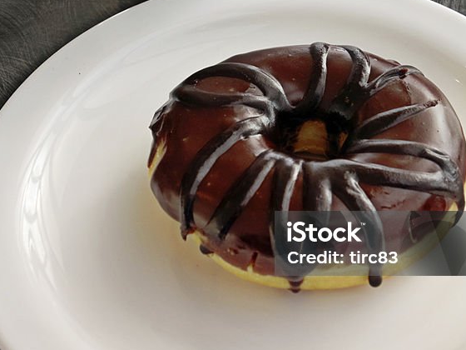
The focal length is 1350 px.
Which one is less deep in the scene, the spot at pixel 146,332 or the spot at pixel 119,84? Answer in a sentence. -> Of the spot at pixel 146,332 and the spot at pixel 119,84, the one in front from the camera's view is the spot at pixel 146,332.
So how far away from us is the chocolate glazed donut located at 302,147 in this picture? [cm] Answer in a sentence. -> Judging by eye, the chocolate glazed donut located at 302,147 is 44.3 centimeters from the camera.
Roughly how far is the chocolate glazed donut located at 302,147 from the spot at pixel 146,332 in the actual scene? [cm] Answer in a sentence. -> In the real scene, the chocolate glazed donut located at 302,147 and the spot at pixel 146,332 are separated by 8.3 centimeters, point to point.
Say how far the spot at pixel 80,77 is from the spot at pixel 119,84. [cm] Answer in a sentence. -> The segment joining the spot at pixel 80,77 and the spot at pixel 119,84 has a length of 1.4 centimeters.
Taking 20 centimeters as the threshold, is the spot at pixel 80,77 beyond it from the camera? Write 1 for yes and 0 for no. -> 1
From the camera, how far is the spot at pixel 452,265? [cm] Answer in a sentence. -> The range from the camera to the spot at pixel 452,265 is 41.6 centimeters.
